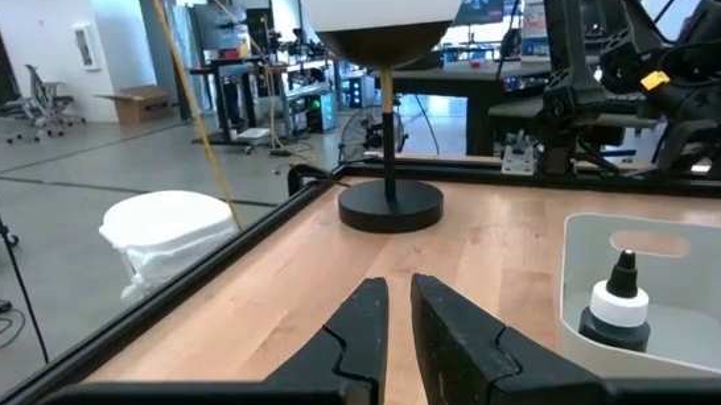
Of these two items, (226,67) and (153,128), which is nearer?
(226,67)

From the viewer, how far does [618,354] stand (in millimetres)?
216

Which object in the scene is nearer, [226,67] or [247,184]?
[247,184]

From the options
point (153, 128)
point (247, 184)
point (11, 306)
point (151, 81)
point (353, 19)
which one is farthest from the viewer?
point (151, 81)

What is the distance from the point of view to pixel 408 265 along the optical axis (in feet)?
1.61

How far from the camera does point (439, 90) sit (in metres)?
1.20

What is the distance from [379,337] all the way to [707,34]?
584mm

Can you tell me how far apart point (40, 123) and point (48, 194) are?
8.823ft

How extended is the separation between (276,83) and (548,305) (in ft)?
14.81

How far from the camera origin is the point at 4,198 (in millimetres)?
3378

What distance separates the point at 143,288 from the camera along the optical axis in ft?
3.92

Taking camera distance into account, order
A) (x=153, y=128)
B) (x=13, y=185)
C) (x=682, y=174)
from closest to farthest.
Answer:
(x=682, y=174), (x=13, y=185), (x=153, y=128)

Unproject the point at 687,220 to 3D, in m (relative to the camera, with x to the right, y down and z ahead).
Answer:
(0.434, 0.025, 0.567)

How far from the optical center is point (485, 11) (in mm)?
1697

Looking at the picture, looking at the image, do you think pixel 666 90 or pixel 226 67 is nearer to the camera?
pixel 666 90

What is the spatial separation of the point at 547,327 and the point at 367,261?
207 mm

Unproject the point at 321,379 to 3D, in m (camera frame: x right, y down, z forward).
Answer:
(-0.005, 0.024, 0.057)

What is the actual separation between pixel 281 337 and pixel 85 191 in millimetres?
3743

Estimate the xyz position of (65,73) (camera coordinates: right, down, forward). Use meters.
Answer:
(-3.859, -1.689, 5.527)

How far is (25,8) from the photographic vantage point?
5.25 m

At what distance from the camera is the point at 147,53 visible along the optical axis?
19.373 feet

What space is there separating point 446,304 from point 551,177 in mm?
689

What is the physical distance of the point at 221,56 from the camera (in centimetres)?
422.5
